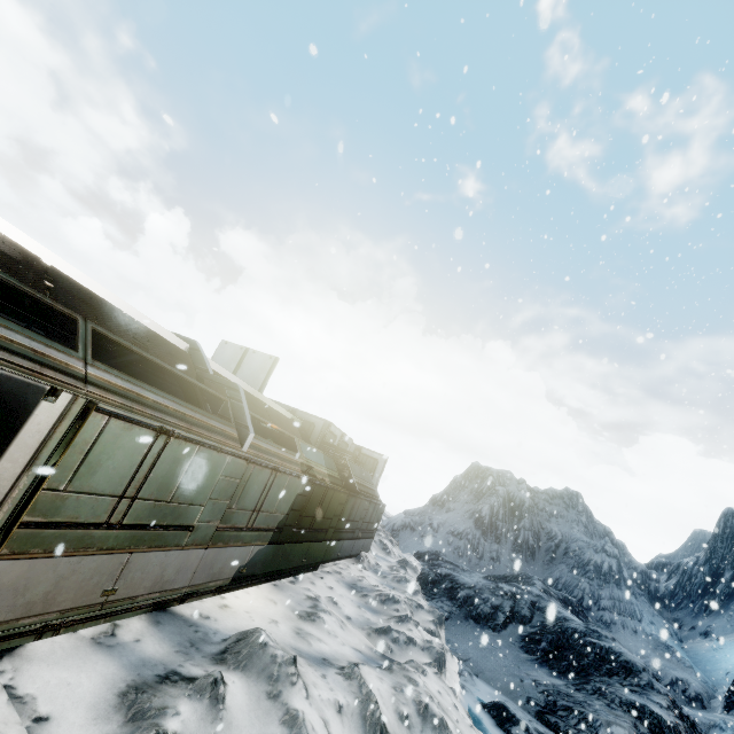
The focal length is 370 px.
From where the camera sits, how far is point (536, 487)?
124 ft

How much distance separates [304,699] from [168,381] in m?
9.70

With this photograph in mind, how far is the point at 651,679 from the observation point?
12555mm

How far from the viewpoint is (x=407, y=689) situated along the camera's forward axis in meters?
7.39

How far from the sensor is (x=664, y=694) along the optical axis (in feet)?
39.3

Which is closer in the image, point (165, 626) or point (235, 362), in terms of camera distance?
point (165, 626)

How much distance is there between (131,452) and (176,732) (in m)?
3.27

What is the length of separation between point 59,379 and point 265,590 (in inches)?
299

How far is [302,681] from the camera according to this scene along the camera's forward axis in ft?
18.7

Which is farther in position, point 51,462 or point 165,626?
point 165,626

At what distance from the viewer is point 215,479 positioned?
680 cm

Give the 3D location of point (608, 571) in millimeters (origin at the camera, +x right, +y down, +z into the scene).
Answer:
(18408, 15610, 27984)

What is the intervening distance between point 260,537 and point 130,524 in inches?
160

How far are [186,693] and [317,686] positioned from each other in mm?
2306

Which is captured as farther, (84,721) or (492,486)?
(492,486)

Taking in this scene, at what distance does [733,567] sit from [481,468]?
22330 mm

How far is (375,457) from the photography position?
19266mm

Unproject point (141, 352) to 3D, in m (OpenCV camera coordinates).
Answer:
(-3.71, -0.24, 6.04)

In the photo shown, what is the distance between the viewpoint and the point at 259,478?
8148 millimetres

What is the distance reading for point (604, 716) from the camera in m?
10.8

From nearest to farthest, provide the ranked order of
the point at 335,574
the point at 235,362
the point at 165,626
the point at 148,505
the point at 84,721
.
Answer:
the point at 84,721, the point at 148,505, the point at 165,626, the point at 335,574, the point at 235,362

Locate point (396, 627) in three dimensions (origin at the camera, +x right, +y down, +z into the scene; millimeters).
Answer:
(887, 7915, 11133)

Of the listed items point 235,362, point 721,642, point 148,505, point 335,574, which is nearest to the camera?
point 148,505
